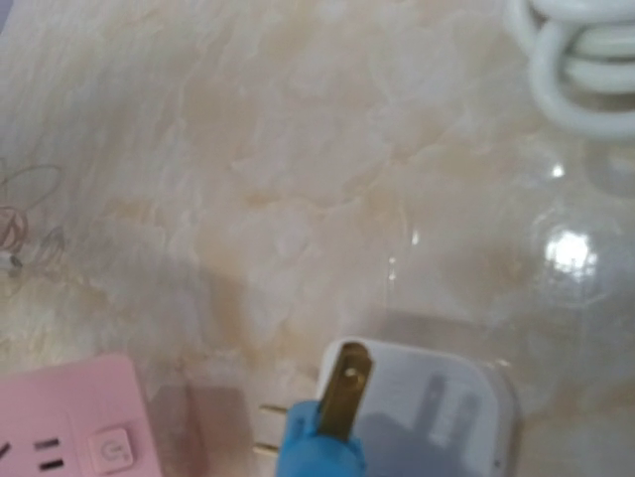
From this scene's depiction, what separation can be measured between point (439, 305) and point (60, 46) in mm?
401

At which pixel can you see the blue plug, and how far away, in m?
[321, 447], 0.096 m

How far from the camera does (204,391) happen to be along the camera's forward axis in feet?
0.642

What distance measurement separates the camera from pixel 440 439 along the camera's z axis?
11.9 cm

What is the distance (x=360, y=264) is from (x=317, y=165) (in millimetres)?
43

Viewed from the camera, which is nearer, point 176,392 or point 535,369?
point 535,369

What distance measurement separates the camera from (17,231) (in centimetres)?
28.5

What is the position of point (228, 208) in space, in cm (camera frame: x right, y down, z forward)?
(-3.5, -1.3, 20.9)

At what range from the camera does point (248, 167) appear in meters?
0.207

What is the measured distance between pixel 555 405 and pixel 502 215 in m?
0.054

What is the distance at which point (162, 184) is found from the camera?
0.243 metres

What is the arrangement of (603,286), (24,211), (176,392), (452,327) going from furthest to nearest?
(24,211) → (176,392) → (452,327) → (603,286)

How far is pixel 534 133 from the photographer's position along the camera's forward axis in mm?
137

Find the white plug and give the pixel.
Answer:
[437, 407]

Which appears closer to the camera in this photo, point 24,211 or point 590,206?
point 590,206

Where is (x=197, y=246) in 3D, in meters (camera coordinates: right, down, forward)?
(-0.050, 0.003, 0.216)

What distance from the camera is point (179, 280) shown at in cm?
21.9

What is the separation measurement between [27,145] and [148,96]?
184 millimetres

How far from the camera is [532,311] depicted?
12.7 centimetres
